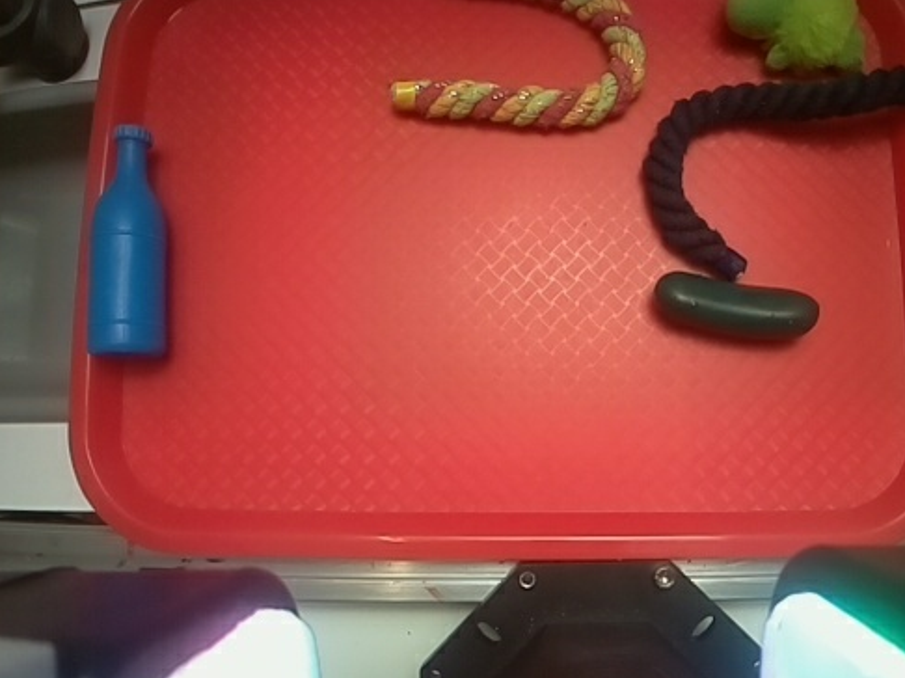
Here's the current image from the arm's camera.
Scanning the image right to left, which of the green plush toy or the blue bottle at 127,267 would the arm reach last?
The blue bottle.
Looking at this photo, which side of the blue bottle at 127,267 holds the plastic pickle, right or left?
Right.
